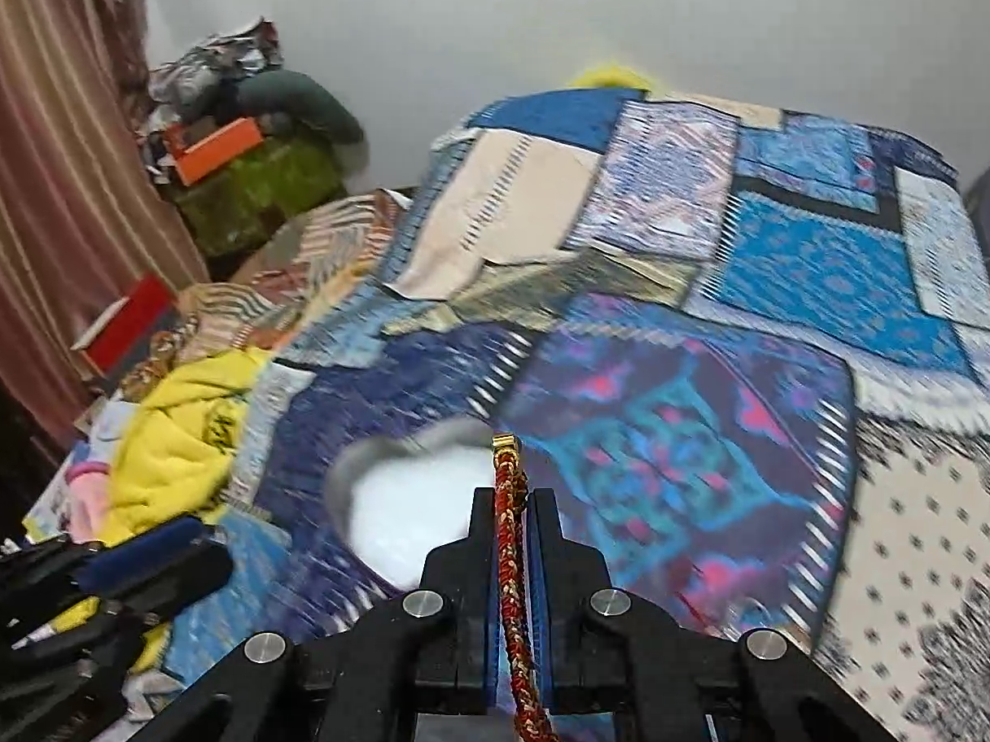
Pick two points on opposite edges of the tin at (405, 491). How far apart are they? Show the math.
Real size ≈ 9.5 cm
Edges: (348, 549), (478, 420)
Size in the image = √((478 - 348)² + (549 - 420)²) = 183 px
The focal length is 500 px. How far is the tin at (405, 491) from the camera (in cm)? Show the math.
Distance from the camera = focal length × real size / size in the image = 500 × 9.5 / 183 = 26.0 cm
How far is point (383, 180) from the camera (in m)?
1.69
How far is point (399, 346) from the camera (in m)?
0.38
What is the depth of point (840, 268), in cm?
42.6
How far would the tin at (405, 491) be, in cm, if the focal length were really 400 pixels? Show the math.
Distance from the camera = focal length × real size / size in the image = 400 × 9.5 / 183 = 20.8 cm
